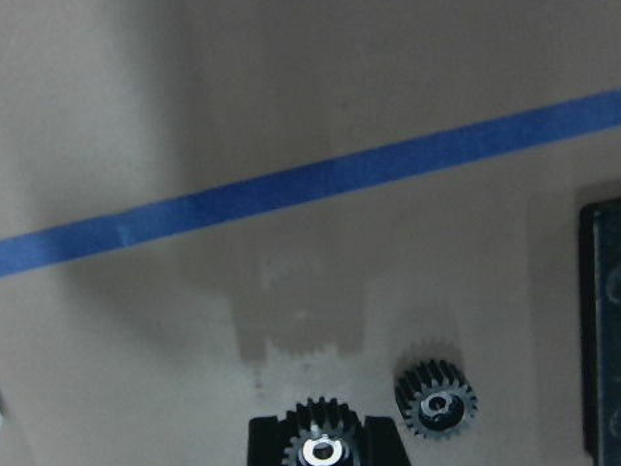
the spot at 254,362 camera range: 7.0 in.
the spot at 280,118/the spot at 585,346 farther from lens: The spot at 585,346.
camera depth of the spot at 465,322: 7.1 in.
